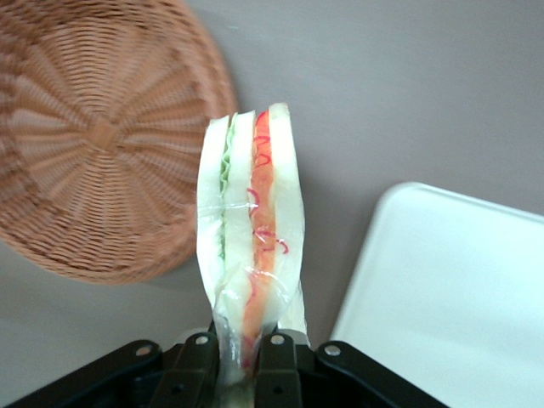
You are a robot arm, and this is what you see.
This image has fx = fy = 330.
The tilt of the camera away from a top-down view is 15°.
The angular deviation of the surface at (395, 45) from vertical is 90°.
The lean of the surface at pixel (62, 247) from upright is 35°.
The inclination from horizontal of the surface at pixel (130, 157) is 2°.
